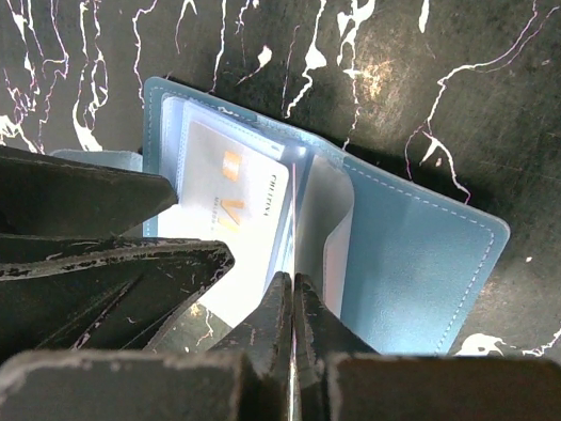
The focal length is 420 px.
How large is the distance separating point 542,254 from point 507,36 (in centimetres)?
6.9

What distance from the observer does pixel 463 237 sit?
0.140m

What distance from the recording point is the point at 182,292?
0.146m

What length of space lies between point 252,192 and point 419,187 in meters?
0.067

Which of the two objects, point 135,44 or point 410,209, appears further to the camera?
point 135,44

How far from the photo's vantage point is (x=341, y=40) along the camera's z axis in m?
0.143

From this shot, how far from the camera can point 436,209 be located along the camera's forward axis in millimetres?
142

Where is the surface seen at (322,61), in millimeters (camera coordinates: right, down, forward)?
(15, -52, 149)

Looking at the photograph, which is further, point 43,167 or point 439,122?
point 43,167

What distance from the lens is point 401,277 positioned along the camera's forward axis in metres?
0.157

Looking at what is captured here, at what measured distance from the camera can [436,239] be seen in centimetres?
14.5

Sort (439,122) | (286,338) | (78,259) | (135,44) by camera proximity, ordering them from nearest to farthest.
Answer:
1. (286,338)
2. (78,259)
3. (439,122)
4. (135,44)

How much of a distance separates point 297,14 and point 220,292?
0.410 feet

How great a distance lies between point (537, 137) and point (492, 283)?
52 mm

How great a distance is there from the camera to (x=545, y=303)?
136 mm

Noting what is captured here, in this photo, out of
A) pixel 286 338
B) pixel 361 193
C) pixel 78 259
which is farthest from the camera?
pixel 361 193

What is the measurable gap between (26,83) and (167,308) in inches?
6.87

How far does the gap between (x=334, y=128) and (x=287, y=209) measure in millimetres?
37

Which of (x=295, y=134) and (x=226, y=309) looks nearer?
(x=295, y=134)

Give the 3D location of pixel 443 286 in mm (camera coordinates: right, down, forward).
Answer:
(59, 28, 149)

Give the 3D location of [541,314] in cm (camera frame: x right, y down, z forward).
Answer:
(9.0, 3.6, 13.8)

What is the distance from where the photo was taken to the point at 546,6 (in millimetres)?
112

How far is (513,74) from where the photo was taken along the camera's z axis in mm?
120
